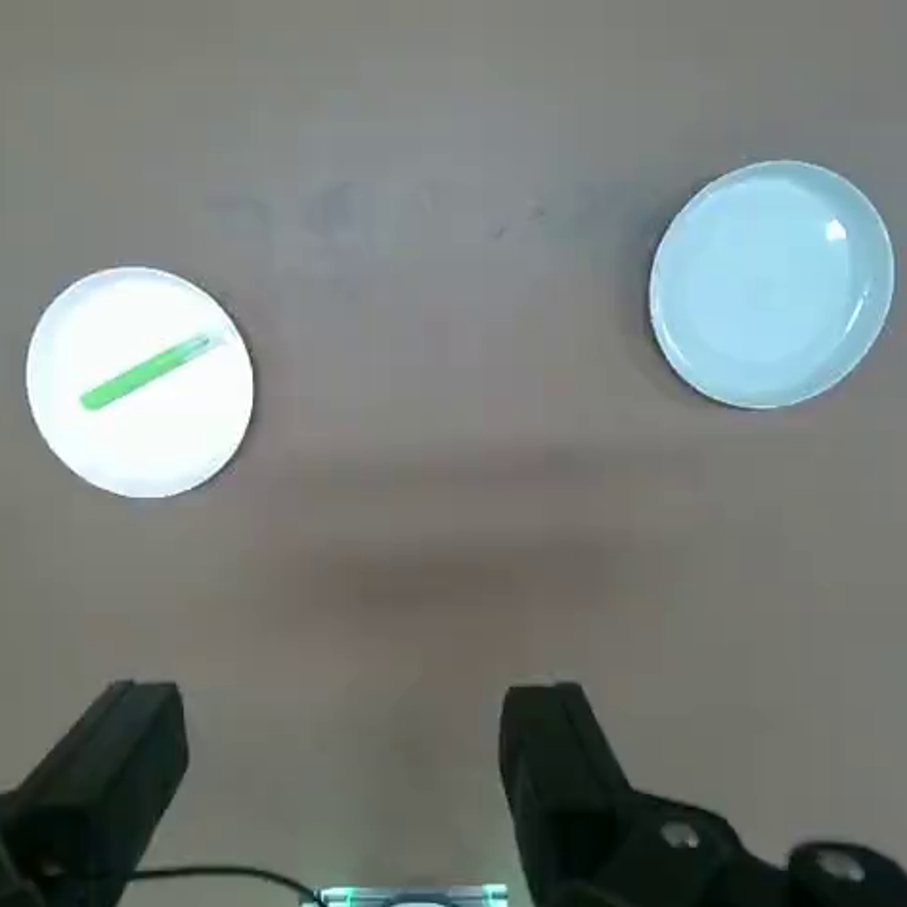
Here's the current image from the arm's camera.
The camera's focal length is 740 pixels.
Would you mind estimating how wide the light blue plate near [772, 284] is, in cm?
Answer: About 18.6 cm.
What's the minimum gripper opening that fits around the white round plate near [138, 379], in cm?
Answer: About 18.6 cm.
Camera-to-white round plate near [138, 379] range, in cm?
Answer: About 60.3 cm.
